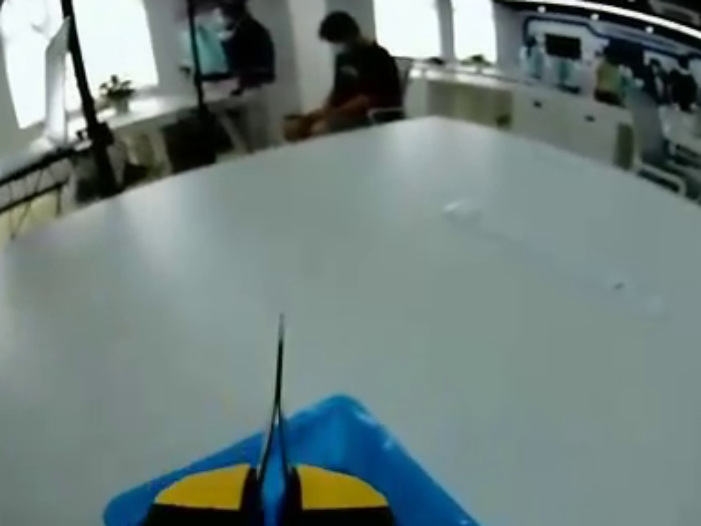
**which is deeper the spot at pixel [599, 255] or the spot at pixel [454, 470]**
spot at pixel [599, 255]

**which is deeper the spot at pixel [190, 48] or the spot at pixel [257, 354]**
spot at pixel [190, 48]

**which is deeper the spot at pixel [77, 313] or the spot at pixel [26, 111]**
spot at pixel [26, 111]

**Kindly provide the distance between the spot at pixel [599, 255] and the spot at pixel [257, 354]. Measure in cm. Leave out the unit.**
39.3

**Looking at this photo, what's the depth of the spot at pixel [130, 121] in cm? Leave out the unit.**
170.7

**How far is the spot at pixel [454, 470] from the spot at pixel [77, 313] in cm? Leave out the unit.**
34.7

